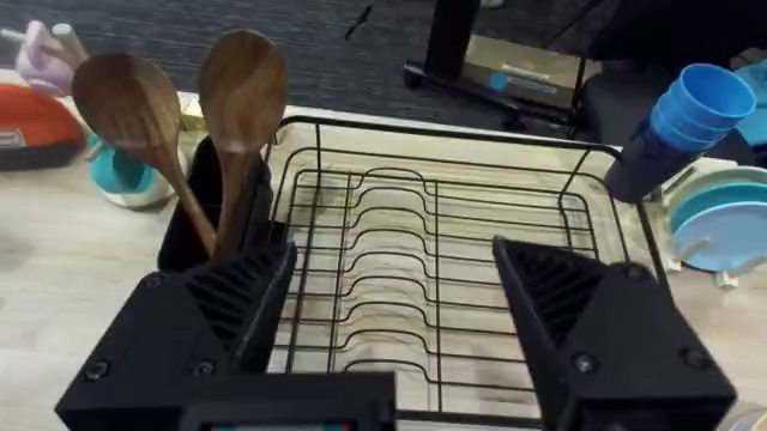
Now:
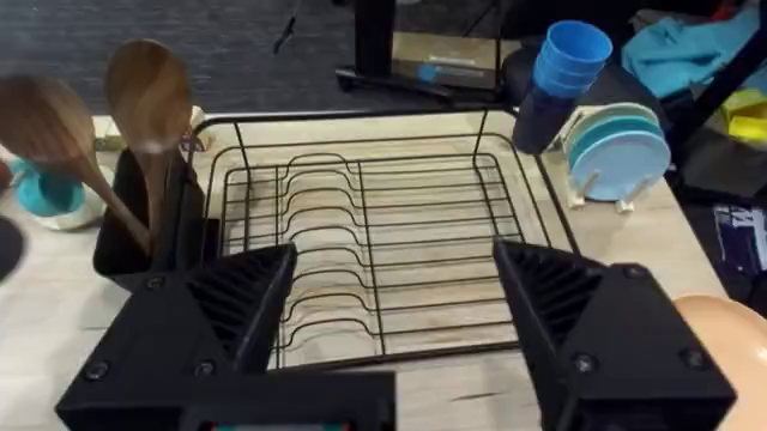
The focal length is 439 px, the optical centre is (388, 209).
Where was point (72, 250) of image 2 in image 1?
[134, 230]
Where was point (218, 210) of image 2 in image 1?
[284, 212]
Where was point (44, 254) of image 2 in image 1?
[106, 230]
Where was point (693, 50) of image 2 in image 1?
out of view
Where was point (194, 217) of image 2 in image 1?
[261, 219]
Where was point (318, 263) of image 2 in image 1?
[382, 293]
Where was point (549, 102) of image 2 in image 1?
[663, 151]
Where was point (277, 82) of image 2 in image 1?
[343, 68]
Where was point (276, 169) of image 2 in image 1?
[349, 176]
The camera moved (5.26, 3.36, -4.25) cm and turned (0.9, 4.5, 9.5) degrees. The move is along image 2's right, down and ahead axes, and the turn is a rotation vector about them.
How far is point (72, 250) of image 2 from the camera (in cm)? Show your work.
In image 1: (134, 230)
Lens distortion: small
Corrected for the turn = (134, 230) rotated by (-0.9, -4.5, -9.5) degrees = (93, 285)
Shift in y = 285 - 250 = 35 px
Pixels from centre = 285 - 209 = 76 px
Depth = (focal length * move down - pixels from centre * move ahead) / shift = (439 * 3.36 - 76 * (-4.25)) / 35 = (1475.04 - (-323)) / 35 = 1798.04 / 35 = 51.4 cm
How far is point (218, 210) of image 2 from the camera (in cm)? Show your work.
In image 1: (284, 212)
Lens distortion: small
Corrected for the turn = (284, 212) rotated by (-0.9, -4.5, -9.5) degrees = (249, 239)
Shift in x = 249 - 218 = 31 px
Pixels from centre = 249 - 388 = -139 px
Depth = (focal length * move right - pixels from centre * move ahead) / shift = (439 * 5.26 - (-139) * (-4.25)) / 31 = (2309.14 - 590.75) / 31 = 1718.39 / 31 = 55.4 cm
